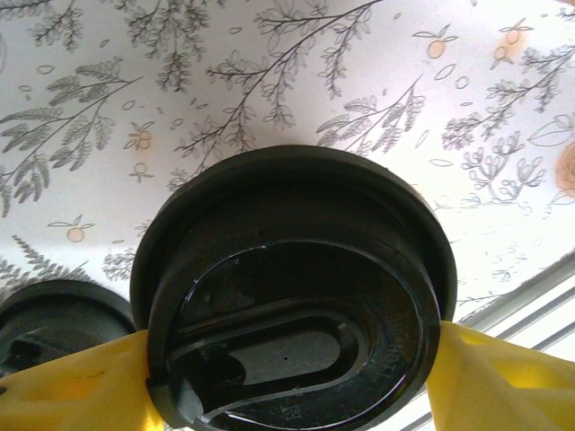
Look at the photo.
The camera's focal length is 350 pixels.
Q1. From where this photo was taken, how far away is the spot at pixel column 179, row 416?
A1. Looks like 8.4cm.

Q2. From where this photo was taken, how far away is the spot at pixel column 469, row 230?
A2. Looks like 21.3cm.

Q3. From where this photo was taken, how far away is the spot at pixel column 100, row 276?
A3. Looks like 19.6cm.

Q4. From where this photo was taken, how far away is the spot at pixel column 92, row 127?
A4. Looks like 16.7cm.

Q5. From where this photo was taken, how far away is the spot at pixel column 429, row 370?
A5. Looks like 8.8cm.

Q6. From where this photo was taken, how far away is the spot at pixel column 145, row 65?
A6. Looks like 16.0cm.

